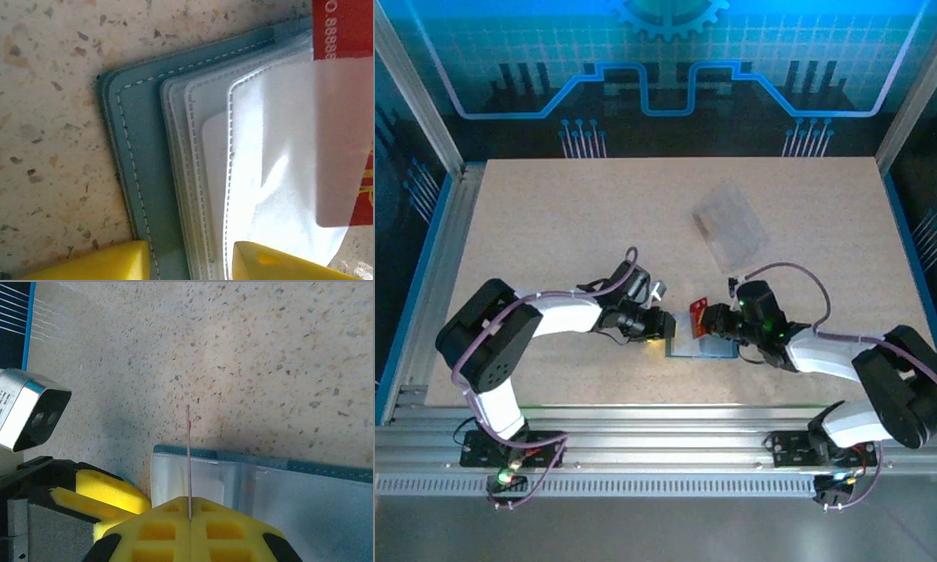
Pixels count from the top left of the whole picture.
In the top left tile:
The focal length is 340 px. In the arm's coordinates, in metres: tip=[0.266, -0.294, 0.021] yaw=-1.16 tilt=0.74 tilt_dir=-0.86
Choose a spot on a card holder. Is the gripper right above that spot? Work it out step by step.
Card holder: pixel (136, 188)
Going straight down, the gripper lands at: (174, 246)
Error right in the image: about -0.011 m
Error up in the image: about 0.021 m
Image right, in the arm's axes = (cos(yaw), sin(yaw)) = (cos(-1.16), sin(-1.16)) = (0.399, -0.917)
Image up, in the arm's axes = (-sin(yaw), cos(yaw)) = (0.917, 0.399)
Move = error right * image right + error up * image up = -0.011 * (0.399, -0.917) + 0.021 * (0.917, 0.399) = (0.015, 0.018) m
New position = tip + move = (0.266, -0.294) + (0.015, 0.018) = (0.281, -0.276) m
Length of the move = sqrt(0.015^2 + 0.018^2) = 0.023 m
Lined up (within 0.02 m)? 0.023 >= 0.02, so no
